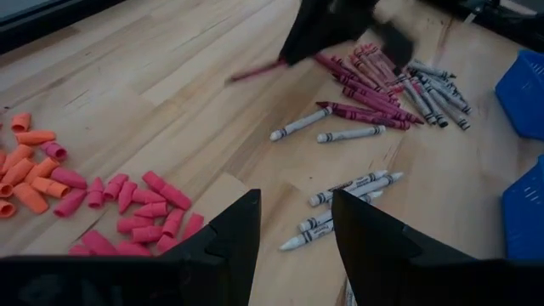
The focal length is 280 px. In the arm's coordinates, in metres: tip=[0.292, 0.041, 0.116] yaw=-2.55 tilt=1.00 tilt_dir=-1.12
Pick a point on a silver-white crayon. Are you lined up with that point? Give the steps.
Silver-white crayon: pixel (301, 123)
Where the gripper would land if it went straight down: (253, 275)
Gap right in the image ≈ 0.042 m
Gap up in the image ≈ 0.148 m
Image right, in the arm's axes = (cos(yaw), sin(yaw)) = (cos(-2.55), sin(-2.55)) = (-0.830, -0.558)
Image up, in the arm's axes = (-sin(yaw), cos(yaw)) = (0.558, -0.830)
Move = gap right × image right + gap up × image up = 0.042 × (-0.830, -0.558) + 0.148 × (0.558, -0.830) = (0.048, -0.146) m
New position = tip + move = (0.292, 0.041) + (0.048, -0.146) = (0.340, -0.105) m
Distance to move = √(0.048² + (-0.146)²) = 0.154 m
Lined up (within 0.02 m)? 0.154 ≥ 0.02, so no
